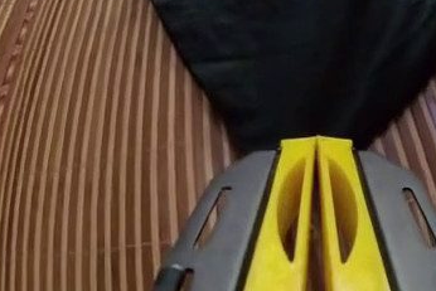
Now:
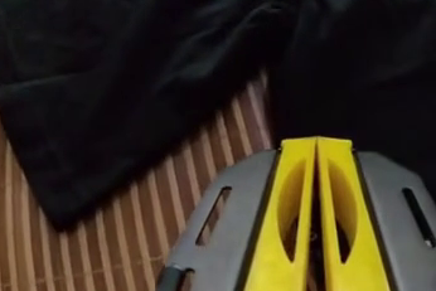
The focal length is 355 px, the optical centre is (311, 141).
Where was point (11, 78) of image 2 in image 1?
[212, 56]
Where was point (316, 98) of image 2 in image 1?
out of view
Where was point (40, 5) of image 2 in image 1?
out of view
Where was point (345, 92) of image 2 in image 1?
out of view
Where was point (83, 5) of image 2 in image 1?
out of view
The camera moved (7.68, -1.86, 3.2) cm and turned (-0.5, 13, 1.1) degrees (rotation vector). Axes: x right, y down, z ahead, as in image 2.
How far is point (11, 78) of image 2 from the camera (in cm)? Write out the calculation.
Match in image 1: (212, 56)
Lens distortion: too large to triangulate
Depth ≈ 18.8 cm
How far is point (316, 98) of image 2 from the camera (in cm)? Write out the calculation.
Match in image 1: out of view, so can't triangulate
Depth ≈ 20.6 cm
